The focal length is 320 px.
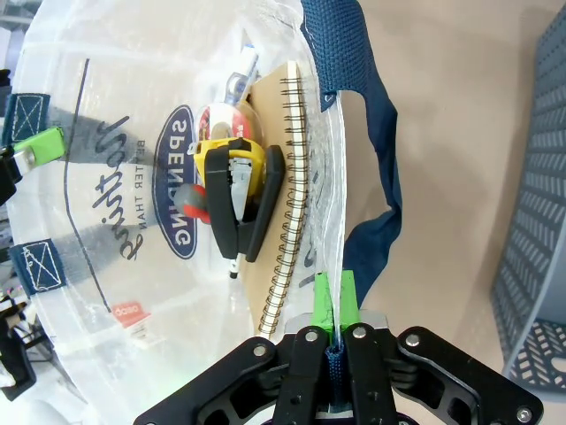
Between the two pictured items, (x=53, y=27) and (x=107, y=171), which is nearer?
(x=53, y=27)

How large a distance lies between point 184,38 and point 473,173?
29.5 centimetres

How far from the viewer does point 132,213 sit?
26.8cm

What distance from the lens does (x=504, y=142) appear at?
0.849 ft

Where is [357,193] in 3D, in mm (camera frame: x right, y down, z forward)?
(70, -25, 312)

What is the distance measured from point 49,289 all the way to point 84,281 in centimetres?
3.5

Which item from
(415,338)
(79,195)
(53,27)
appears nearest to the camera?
(415,338)

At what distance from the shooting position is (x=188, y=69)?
257 mm

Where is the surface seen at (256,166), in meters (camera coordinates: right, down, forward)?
(-0.020, -0.035, 0.211)

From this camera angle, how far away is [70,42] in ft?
0.571

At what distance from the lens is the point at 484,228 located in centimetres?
27.6

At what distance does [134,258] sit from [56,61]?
0.610 ft

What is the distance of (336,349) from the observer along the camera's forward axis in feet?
0.333

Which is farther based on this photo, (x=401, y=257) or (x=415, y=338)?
(x=401, y=257)

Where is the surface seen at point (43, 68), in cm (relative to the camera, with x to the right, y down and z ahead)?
(-17.8, -11.0, 16.7)

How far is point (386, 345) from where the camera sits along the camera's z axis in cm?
9.9

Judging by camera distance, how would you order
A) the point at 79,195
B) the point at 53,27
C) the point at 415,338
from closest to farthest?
1. the point at 415,338
2. the point at 53,27
3. the point at 79,195

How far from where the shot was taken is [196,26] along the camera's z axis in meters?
0.238

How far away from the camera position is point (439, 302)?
0.975ft

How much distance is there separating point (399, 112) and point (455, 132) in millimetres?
58

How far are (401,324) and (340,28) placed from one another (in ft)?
0.961

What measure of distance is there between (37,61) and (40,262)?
156 millimetres

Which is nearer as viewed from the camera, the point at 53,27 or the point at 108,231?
the point at 53,27
